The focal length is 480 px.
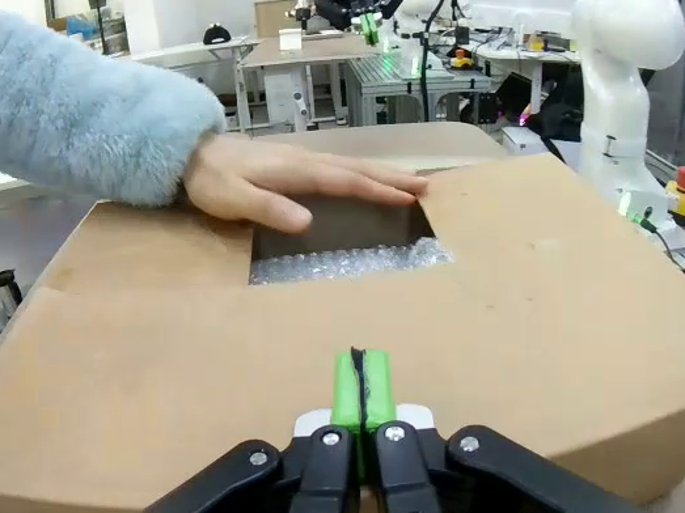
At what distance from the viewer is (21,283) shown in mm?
1998

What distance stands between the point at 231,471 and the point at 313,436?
22 mm

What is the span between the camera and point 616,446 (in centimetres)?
13.8

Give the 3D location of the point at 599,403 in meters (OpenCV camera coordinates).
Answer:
(0.089, 0.051, 0.143)

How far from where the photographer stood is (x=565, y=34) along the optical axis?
6.408 feet

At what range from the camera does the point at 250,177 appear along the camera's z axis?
299 mm

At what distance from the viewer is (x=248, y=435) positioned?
143 millimetres

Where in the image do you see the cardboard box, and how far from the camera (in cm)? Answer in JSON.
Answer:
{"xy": [528, 304], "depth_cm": 19.1}

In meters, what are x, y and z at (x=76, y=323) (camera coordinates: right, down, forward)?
(-0.121, 0.032, 0.192)

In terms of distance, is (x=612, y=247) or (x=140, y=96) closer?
(x=612, y=247)

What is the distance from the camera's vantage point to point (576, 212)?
26.8 centimetres

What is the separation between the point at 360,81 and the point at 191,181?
1.939 meters

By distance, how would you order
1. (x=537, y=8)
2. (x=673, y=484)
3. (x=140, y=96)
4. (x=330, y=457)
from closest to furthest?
(x=330, y=457) → (x=673, y=484) → (x=140, y=96) → (x=537, y=8)

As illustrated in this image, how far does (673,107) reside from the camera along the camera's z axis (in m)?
2.998

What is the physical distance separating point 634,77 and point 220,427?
72.2 cm

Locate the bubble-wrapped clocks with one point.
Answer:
[345,263]

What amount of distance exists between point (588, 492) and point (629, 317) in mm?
127

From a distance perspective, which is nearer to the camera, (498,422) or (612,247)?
(498,422)

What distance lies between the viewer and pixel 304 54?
200.1 cm
